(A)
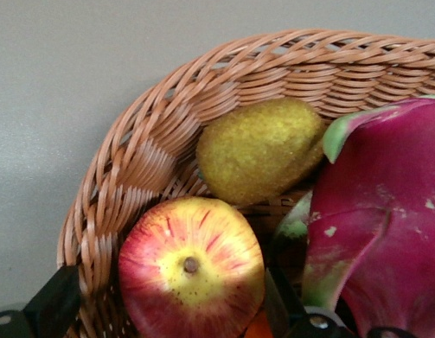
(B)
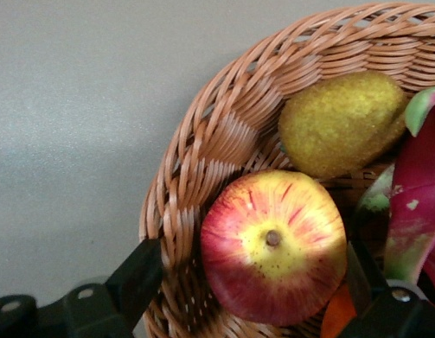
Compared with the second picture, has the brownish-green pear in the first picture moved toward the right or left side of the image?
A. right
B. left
B
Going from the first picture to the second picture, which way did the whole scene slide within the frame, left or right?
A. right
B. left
A
